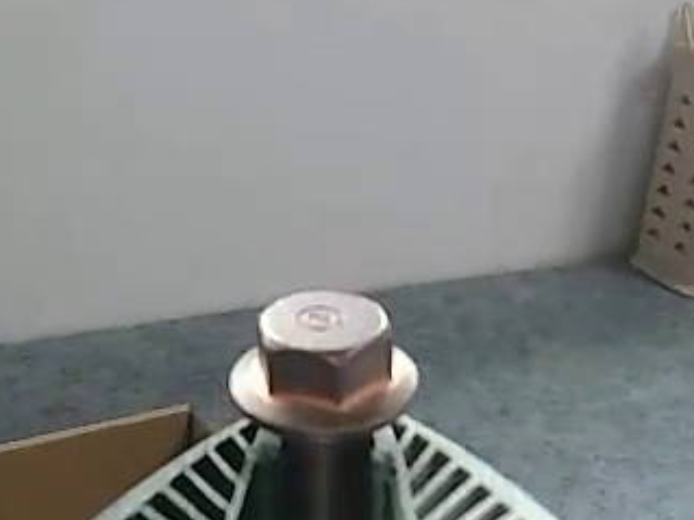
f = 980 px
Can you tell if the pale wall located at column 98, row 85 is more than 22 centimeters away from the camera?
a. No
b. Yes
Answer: b.
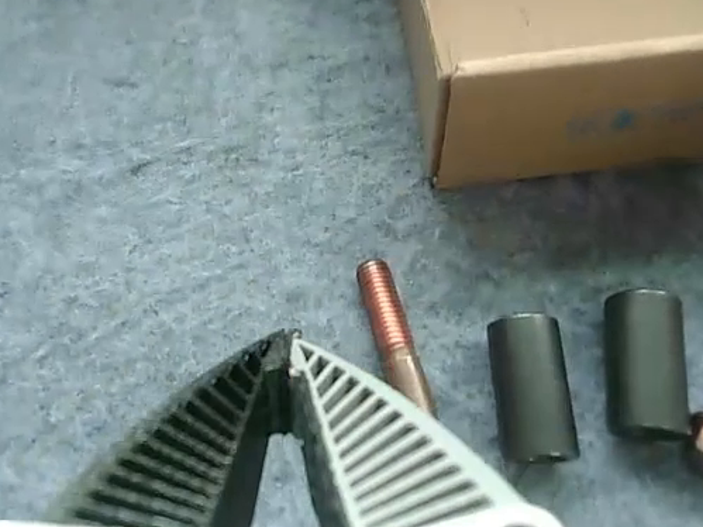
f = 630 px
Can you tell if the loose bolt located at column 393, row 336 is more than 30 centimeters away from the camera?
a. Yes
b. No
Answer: b.
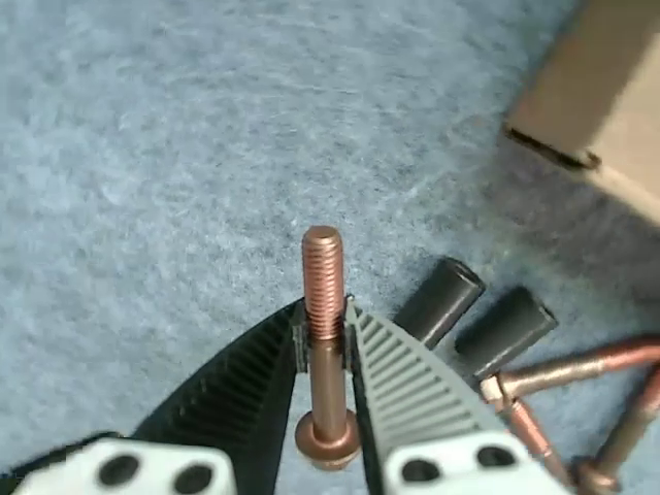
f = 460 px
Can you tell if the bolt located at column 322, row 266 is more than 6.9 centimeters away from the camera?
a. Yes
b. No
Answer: a.
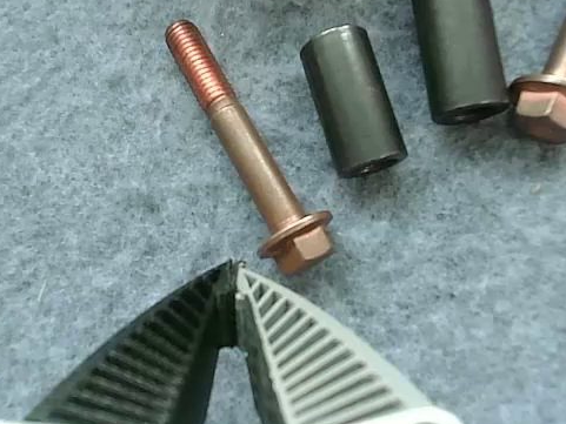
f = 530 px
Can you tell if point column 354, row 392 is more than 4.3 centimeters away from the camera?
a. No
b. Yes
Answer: b.
